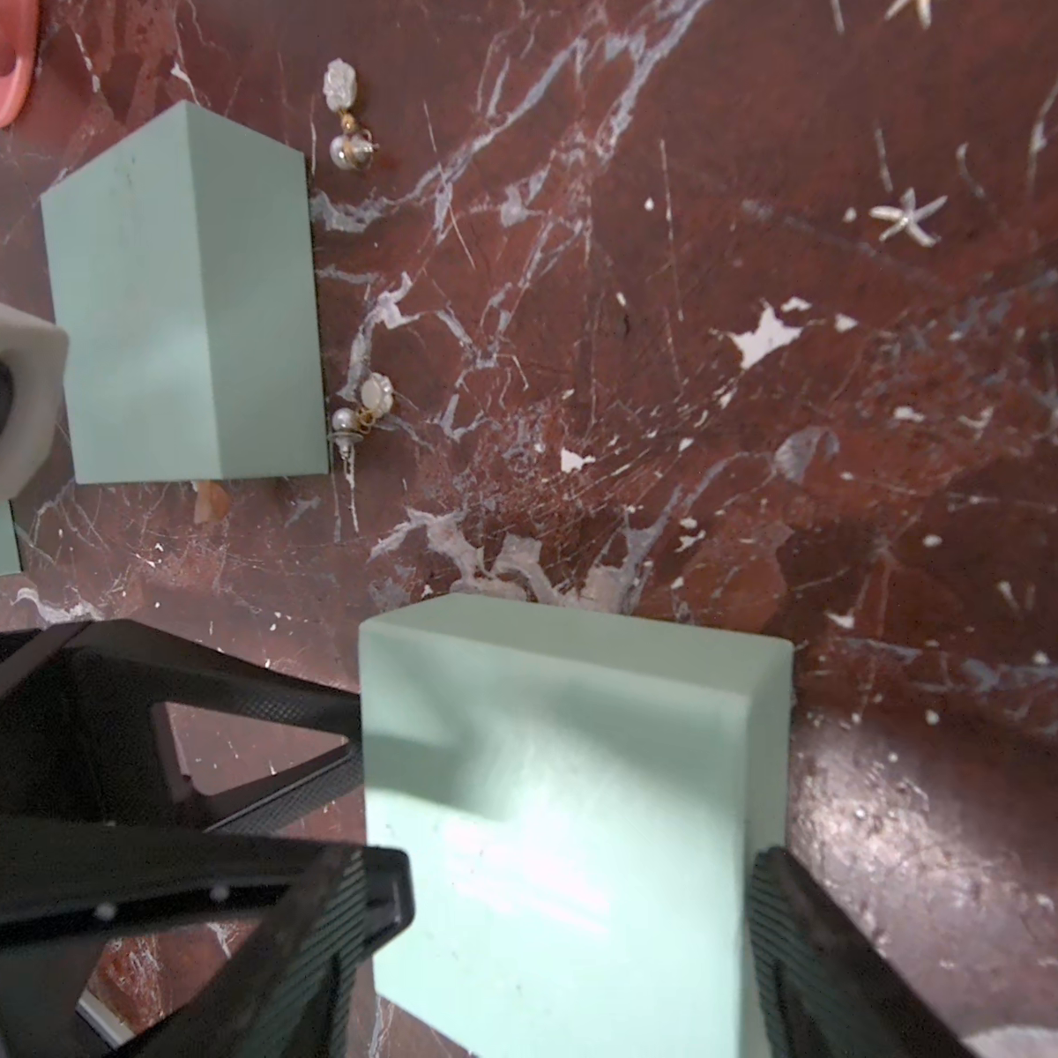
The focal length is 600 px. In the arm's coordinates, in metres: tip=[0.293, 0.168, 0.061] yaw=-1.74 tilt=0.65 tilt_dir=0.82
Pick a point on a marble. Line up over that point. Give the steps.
Marble: at (1030, 460)
Where the gripper would land: (603, 817)
Offset right in the picture ≈ 0.061 m
Offset up in the picture ≈ 0.061 m
Picture right, in the arm's axes = (cos(yaw), sin(yaw)) = (cos(-1.74), sin(-1.74)) = (-0.168, -0.986)
Picture up, in the arm's axes = (-sin(yaw), cos(yaw)) = (0.986, -0.168)
Move = offset right * picture right + offset up * picture up = 0.061 * (-0.168, -0.986) + 0.061 * (0.986, -0.168) = (0.050, -0.070) m
Target = tip + move = (0.293, 0.168) + (0.050, -0.070) = (0.343, 0.098) m
Length of the move = sqrt(0.050^2 + (-0.070)^2) = 0.086 m
Already lined up (within 0.02 m)? 0.086 >= 0.02, so no
